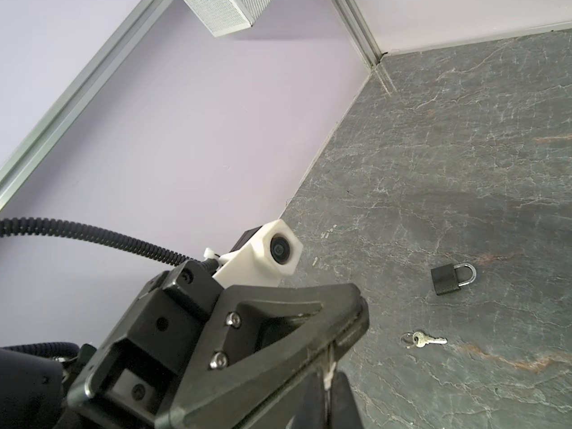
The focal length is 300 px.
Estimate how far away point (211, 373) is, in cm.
12.2
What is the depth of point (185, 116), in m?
0.55
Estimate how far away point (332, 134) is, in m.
0.73
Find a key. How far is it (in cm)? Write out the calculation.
Location: (420, 338)
Edges: (413, 339), (446, 339)
Size in the image = 446 - 413 = 33 px
True size: about 3.7 cm
Distance from the camera = focal length * true size / size in the image = 300 * 3.7 / 33 = 33.6 cm
